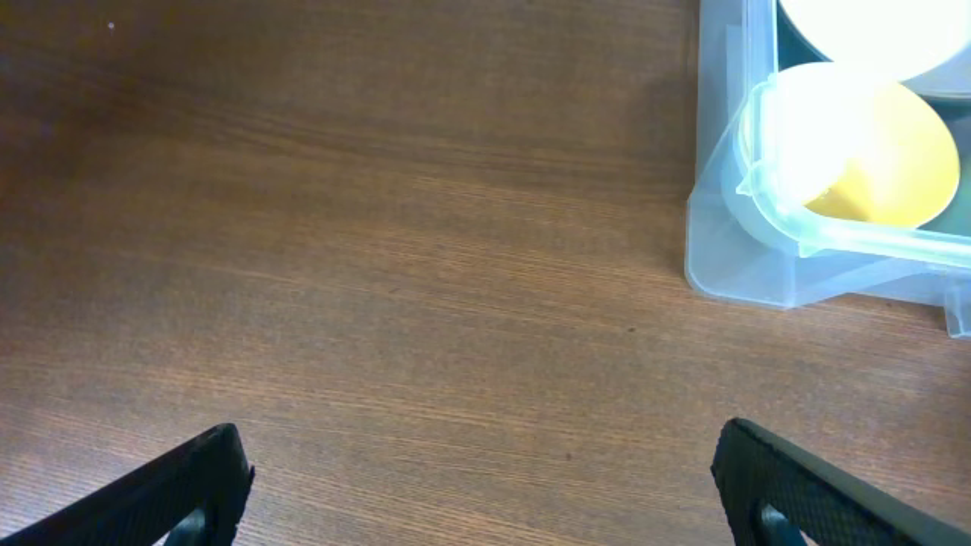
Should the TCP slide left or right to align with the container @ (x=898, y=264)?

Right, no doubt.

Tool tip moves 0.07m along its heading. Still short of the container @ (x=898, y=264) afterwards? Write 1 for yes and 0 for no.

1

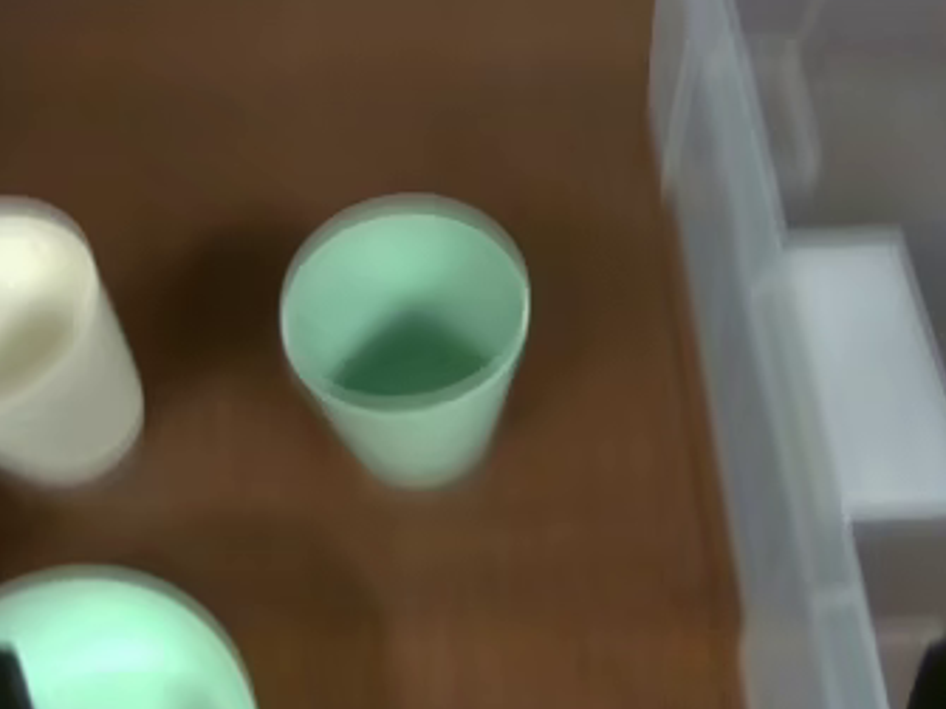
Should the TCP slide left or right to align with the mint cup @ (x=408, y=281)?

Left, no doubt.

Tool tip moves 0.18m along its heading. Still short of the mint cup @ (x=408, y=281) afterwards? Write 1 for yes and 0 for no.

1

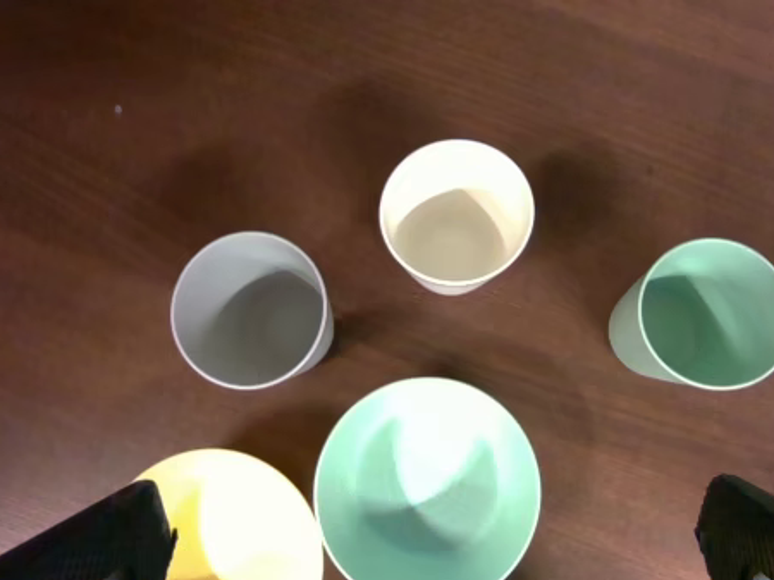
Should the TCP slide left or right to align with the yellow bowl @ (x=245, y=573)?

Left, no doubt.

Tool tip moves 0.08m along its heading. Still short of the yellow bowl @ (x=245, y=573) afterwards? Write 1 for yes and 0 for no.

1

